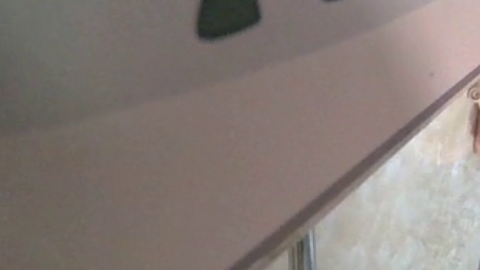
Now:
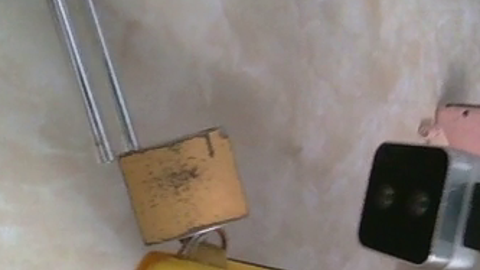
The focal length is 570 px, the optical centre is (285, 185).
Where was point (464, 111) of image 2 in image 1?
out of view
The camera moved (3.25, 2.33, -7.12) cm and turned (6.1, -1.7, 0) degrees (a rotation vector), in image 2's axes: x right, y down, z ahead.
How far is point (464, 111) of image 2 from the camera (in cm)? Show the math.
Same point in image 1: out of view, so can't triangulate
Estimated depth ≈ 50.3 cm
